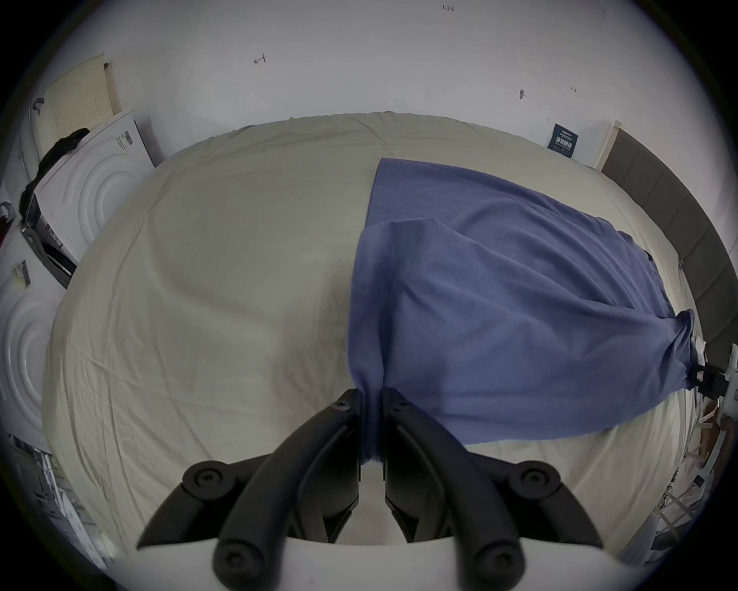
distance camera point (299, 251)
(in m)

About 0.190 m

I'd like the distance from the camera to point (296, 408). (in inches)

About 4.9 in

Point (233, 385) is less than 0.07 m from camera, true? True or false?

False

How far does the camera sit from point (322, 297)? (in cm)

About 16.5 cm

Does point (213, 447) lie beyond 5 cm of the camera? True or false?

True

